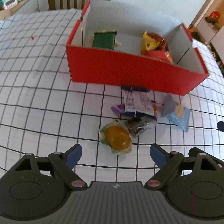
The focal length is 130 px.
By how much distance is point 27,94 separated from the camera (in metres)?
0.243

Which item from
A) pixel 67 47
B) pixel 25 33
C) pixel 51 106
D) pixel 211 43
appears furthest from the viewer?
pixel 211 43

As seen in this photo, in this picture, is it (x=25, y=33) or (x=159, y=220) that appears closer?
(x=159, y=220)

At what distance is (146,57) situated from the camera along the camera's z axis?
0.182m

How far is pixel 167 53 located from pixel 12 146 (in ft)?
1.296

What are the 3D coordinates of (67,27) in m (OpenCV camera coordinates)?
(-0.146, -0.273, 0.335)

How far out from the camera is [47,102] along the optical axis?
0.244 m

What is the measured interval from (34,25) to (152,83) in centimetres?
45.9

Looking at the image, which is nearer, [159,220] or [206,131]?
[159,220]

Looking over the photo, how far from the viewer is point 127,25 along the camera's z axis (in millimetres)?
320

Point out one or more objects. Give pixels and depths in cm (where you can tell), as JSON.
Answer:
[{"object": "open red cardboard box", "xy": [134, 76], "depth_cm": 23.6}, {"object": "white printed wrapper", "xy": [137, 102], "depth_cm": 24.7}, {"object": "green packet", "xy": [104, 40], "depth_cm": 25.2}, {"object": "black-grid white tablecloth", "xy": [23, 86], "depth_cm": 24.7}, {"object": "clear-wrapped orange round sweet", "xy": [117, 137]}]

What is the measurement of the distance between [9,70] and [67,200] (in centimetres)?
36.7

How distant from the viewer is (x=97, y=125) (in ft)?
0.802

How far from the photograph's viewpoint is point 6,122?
0.213 m

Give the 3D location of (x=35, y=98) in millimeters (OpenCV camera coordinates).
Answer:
(-165, -31, 243)

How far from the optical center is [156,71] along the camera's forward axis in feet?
0.699

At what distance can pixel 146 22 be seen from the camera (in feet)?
0.999

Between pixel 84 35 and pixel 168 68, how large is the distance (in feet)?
0.737
